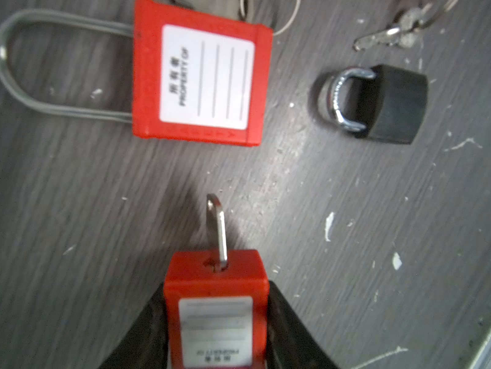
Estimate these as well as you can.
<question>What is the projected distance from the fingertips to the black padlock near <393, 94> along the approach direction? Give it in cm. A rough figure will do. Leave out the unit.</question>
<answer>4</answer>
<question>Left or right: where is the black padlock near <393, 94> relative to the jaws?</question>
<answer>right</answer>
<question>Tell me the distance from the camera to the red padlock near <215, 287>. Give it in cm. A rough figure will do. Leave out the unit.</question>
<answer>7</answer>
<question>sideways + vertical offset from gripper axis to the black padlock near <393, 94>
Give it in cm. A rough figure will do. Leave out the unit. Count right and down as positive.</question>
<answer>(8, -8)</answer>
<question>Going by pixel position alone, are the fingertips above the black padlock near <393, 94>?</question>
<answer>no</answer>
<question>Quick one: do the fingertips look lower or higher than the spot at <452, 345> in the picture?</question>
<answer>higher</answer>
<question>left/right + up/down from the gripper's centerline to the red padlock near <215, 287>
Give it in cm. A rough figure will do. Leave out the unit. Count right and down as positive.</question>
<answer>(0, -2)</answer>
